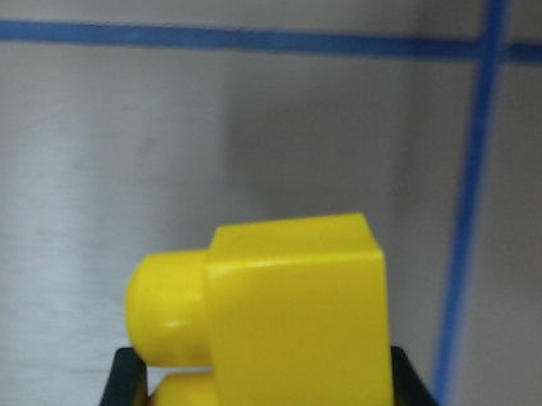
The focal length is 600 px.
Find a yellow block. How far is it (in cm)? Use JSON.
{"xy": [279, 346], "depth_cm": 12.5}
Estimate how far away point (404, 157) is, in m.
0.286
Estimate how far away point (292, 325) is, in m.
0.124
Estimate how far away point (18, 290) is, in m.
0.303
